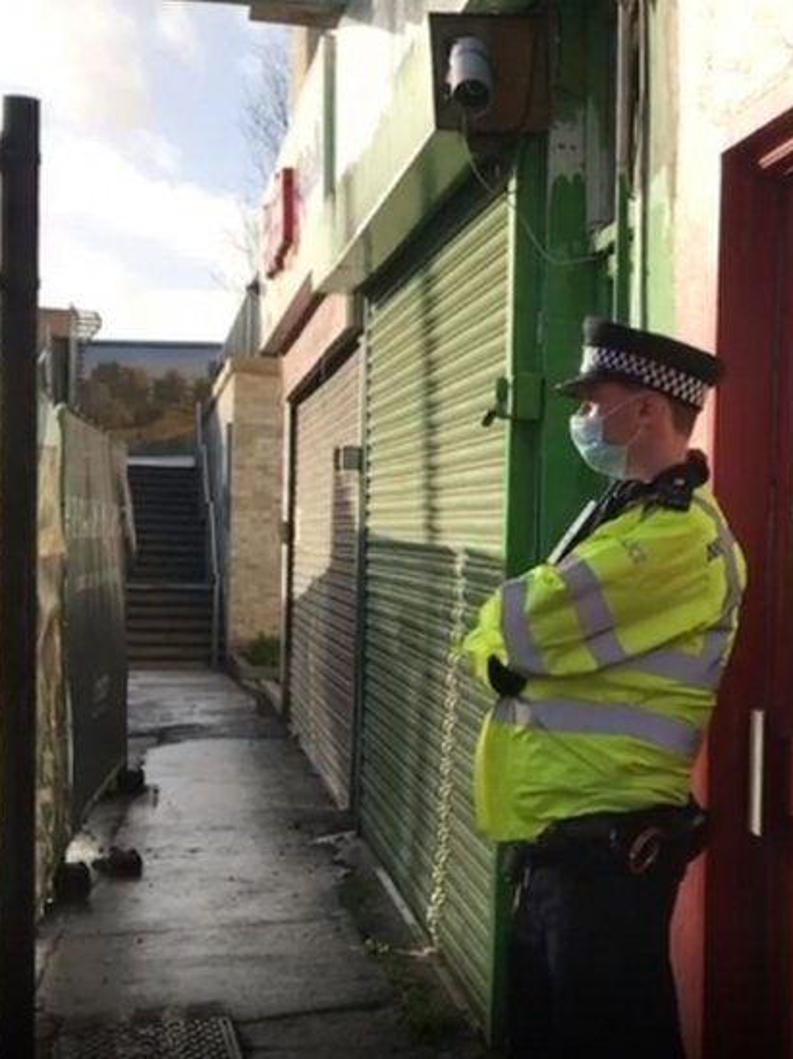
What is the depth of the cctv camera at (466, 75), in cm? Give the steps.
Edge pixels: (464, 35), (473, 116)
Actual size ≈ 24.9 cm
Apparent size = √((473 − 464)² + (116 − 35)²) = 81 px
Focal length ≈ 1520 px
Depth = focal length × actual size ÷ apparent size = 1520 × 24.9 ÷ 81 = 467.3 cm
